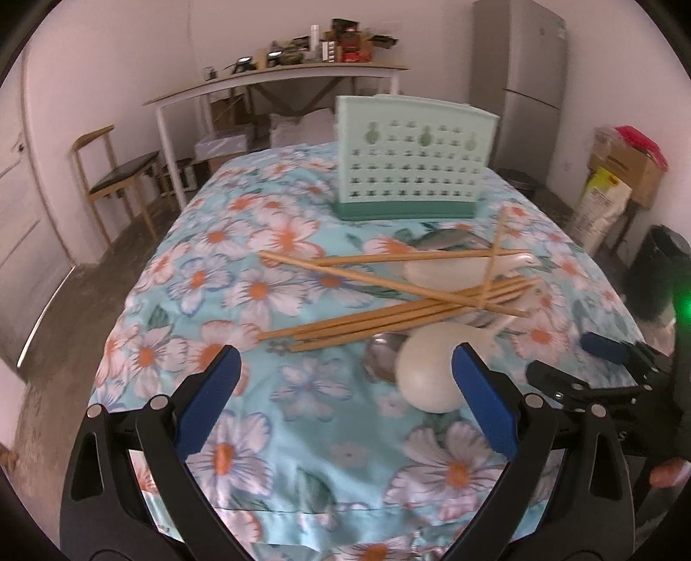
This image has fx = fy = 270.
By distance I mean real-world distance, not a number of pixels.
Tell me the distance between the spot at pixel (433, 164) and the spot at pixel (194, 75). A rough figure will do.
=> 107 inches
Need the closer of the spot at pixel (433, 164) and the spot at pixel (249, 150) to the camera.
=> the spot at pixel (433, 164)
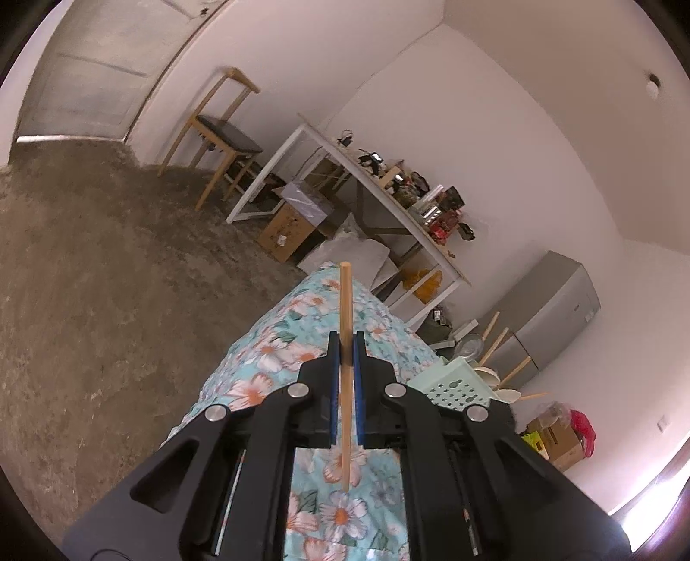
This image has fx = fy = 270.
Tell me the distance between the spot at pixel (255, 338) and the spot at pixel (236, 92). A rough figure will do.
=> 61 inches
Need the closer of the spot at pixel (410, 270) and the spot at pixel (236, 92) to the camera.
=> the spot at pixel (236, 92)
